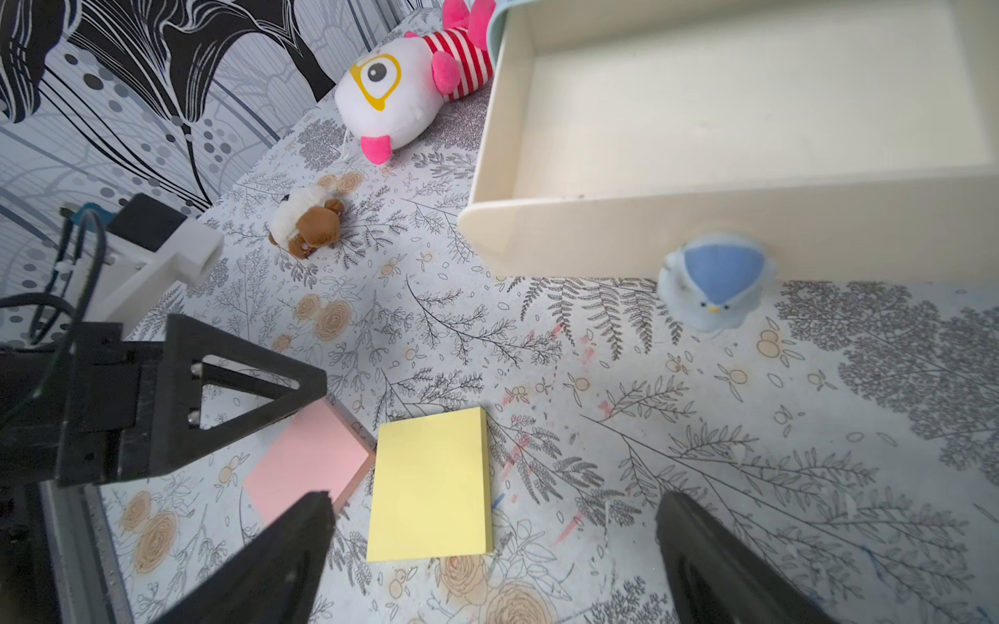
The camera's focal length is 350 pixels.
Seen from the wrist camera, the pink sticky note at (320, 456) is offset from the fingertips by 5.0 inches left.
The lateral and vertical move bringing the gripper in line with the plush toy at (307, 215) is 7.8 inches left and 0.4 inches up.
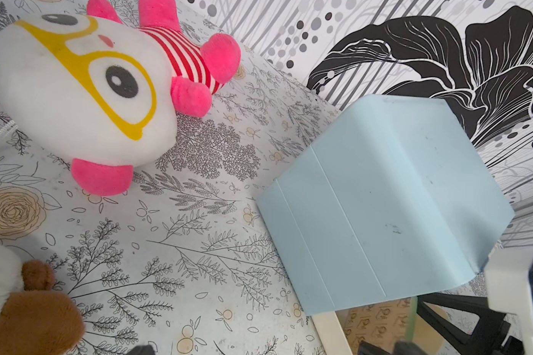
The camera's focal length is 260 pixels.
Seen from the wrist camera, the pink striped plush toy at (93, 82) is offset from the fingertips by 4.7 inches left.
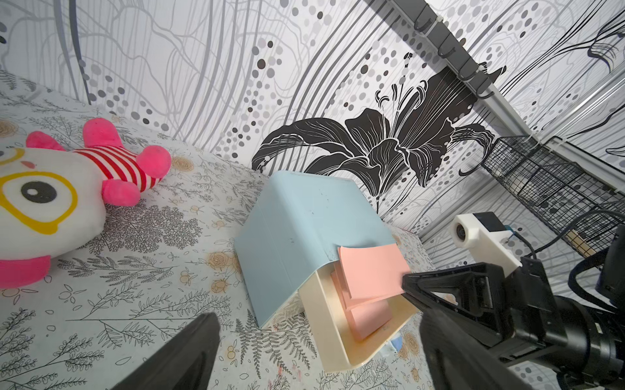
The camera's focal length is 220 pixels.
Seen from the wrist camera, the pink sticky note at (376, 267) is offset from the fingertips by 2.5 inches right.
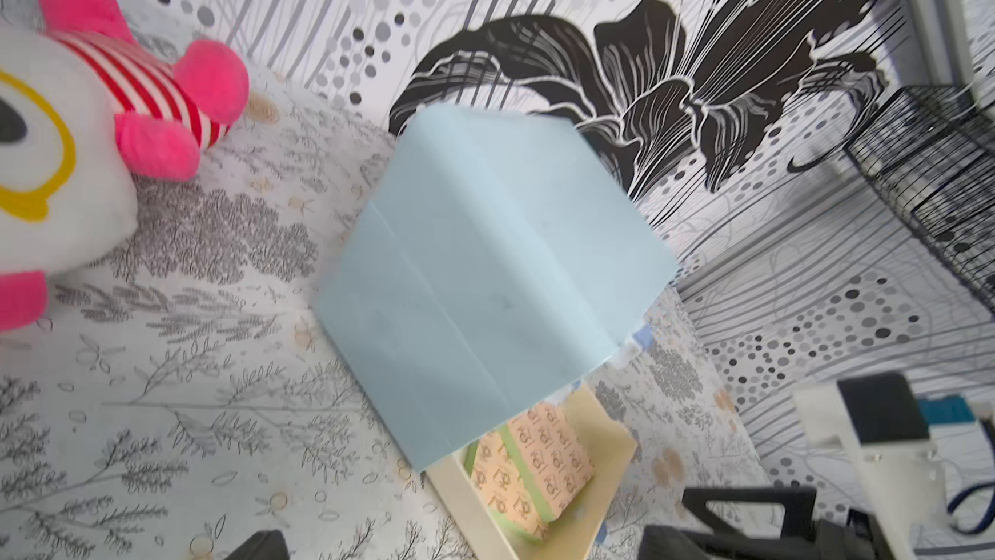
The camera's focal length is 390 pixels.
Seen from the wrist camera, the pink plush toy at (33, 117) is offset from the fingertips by 7.0 inches left.
